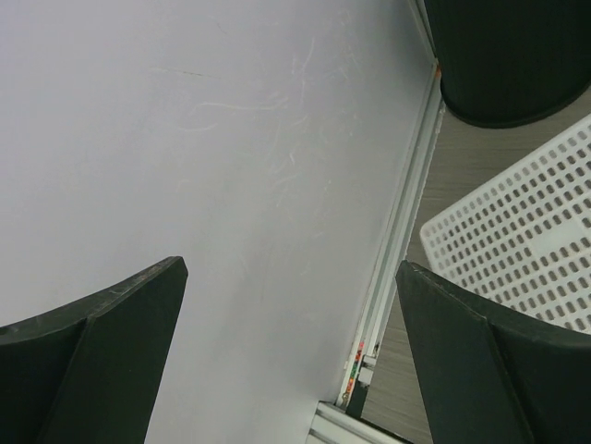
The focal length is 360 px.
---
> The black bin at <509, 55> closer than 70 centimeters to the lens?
yes
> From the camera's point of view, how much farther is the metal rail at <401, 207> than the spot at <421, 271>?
53.3 centimeters
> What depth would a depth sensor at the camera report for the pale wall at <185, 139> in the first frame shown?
34.0 centimeters
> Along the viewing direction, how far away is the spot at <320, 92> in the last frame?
47.7 centimeters
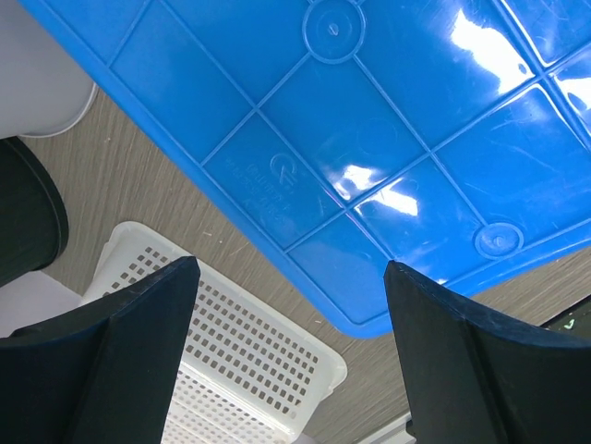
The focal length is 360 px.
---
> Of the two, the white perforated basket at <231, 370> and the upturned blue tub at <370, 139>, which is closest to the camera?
the upturned blue tub
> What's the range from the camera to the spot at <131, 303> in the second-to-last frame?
10.1 centimeters
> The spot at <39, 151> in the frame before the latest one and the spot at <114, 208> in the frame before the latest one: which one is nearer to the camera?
the spot at <39, 151> in the frame before the latest one
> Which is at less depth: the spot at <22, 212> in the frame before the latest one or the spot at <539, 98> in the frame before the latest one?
the spot at <22, 212> in the frame before the latest one
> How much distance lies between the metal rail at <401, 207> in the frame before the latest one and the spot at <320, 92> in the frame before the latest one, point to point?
28.0 centimeters
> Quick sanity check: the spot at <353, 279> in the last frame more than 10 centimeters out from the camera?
yes
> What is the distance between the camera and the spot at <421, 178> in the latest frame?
18.6 centimeters
